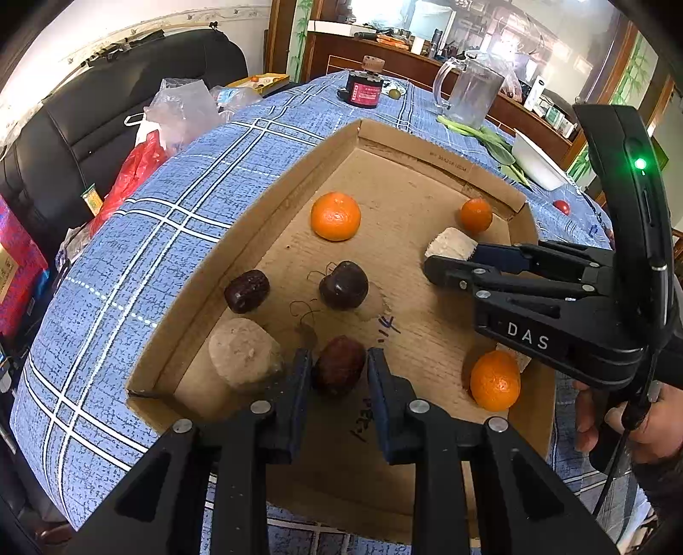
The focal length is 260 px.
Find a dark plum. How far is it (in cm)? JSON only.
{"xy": [344, 285], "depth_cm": 13.7}
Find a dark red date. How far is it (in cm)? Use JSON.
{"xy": [340, 366], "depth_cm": 11.3}
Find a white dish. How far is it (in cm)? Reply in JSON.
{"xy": [538, 162], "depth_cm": 30.9}
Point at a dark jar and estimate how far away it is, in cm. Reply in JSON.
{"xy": [365, 88], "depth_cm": 31.7}
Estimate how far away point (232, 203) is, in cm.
18.4
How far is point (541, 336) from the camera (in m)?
0.075
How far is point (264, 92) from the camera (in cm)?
78.8
